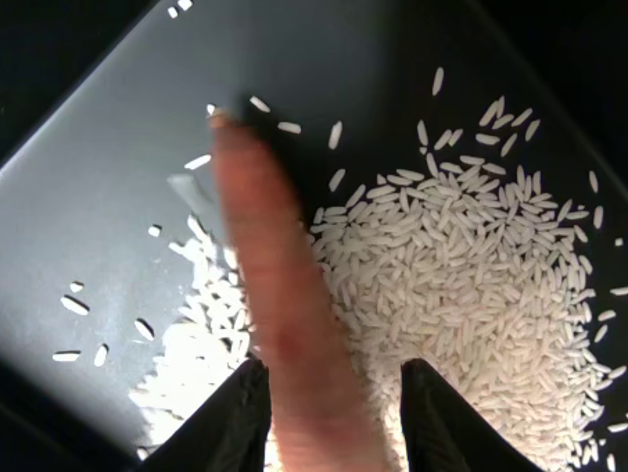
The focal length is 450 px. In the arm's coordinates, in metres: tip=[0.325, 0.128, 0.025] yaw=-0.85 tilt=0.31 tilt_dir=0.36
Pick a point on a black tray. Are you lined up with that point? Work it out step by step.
Black tray: at (329, 43)
Going straight down, the gripper lands at: (318, 349)
Offset right in the image ~ 0.004 m
Offset up in the image ~ 0.075 m
Image right, in the arm's axes = (cos(yaw), sin(yaw)) = (cos(-0.85), sin(-0.85)) = (0.660, -0.751)
Image up, in the arm's axes = (-sin(yaw), cos(yaw)) = (0.751, 0.660)
Move = offset right * image right + offset up * image up = 0.004 * (0.660, -0.751) + 0.075 * (0.751, 0.660) = (0.059, 0.046) m
Goal = tip + move = (0.325, 0.128) + (0.059, 0.046) = (0.384, 0.174) m
Length of the move = sqrt(0.059**2 + 0.046**2) = 0.075 m
Lined up (within 0.02 m)? 0.075 >= 0.02, so no
